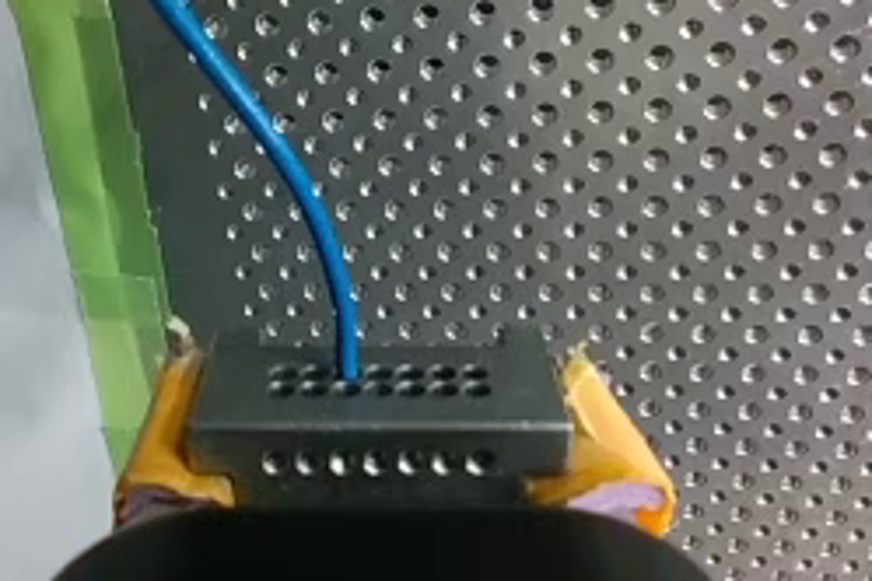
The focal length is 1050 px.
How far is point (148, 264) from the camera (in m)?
0.461
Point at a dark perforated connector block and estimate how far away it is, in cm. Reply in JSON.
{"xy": [421, 435], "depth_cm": 12.0}
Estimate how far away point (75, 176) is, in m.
0.443
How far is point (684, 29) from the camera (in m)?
0.367
